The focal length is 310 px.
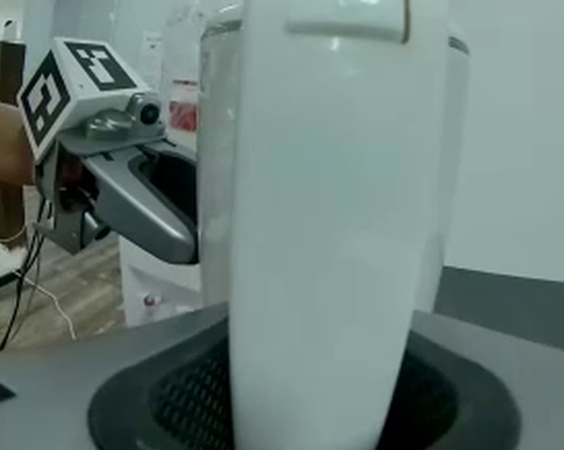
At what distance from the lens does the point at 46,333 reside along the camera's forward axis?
1324mm

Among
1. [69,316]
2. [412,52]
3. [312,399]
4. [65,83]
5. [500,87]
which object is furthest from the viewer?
[69,316]

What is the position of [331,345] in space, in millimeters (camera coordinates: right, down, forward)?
(11, 28, 71)

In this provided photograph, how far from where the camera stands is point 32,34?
3015mm

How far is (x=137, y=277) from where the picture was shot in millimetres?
700

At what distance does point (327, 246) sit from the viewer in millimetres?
63

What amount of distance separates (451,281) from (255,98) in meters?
0.880

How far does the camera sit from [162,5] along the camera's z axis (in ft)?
8.722

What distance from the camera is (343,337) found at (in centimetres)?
7.0

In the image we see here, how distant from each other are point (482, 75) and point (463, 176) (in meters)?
0.278

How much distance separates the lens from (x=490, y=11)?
1.844 ft

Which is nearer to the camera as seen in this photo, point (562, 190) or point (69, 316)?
point (562, 190)

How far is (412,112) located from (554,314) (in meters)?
0.902

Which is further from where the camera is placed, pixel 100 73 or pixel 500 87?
pixel 500 87

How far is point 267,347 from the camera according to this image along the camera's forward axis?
7.4 centimetres

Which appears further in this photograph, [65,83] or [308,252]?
[65,83]

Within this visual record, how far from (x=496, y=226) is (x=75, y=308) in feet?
6.187

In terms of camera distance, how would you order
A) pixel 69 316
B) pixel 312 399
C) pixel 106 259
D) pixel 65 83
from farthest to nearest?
pixel 106 259
pixel 69 316
pixel 65 83
pixel 312 399

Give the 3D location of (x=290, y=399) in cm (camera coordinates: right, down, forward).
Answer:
(0.2, 4.5, 7.9)

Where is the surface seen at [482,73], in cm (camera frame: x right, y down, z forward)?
(51.9, -37.0, 63.3)

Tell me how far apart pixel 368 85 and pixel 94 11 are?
4494 millimetres

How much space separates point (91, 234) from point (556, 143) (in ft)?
3.272

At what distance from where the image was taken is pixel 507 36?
57.4cm
